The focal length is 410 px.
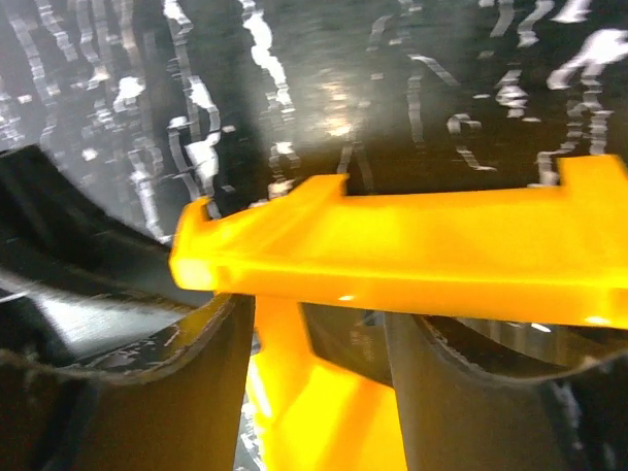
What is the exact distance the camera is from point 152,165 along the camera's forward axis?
0.211 m

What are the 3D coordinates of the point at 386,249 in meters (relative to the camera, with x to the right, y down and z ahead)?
(0.020, 0.004, 0.110)

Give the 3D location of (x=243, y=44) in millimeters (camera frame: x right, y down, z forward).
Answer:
(-28, -75, 160)

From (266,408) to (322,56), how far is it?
6.04 inches

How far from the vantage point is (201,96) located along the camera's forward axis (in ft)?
0.587

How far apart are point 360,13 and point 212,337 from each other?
11.5 centimetres

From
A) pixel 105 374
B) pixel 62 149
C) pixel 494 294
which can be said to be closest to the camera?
pixel 105 374

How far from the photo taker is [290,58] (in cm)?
15.4

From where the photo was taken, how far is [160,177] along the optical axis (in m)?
0.212

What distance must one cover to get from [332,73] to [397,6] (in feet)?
0.104

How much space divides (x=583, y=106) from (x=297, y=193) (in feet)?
0.329

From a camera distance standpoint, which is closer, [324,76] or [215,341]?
[215,341]

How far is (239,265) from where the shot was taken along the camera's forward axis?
0.379 ft

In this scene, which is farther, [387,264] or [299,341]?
[299,341]

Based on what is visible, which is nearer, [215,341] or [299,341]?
[215,341]

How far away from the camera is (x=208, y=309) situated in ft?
0.367

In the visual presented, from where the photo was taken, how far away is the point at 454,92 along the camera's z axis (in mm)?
135

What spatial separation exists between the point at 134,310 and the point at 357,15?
13.0 cm

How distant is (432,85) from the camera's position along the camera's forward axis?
137 mm

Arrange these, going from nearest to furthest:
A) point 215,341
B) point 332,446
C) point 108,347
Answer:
1. point 215,341
2. point 108,347
3. point 332,446

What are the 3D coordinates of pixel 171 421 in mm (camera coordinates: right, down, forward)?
(-28, 36, 79)

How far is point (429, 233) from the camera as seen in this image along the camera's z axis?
11.4 cm

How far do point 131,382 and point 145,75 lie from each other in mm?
165
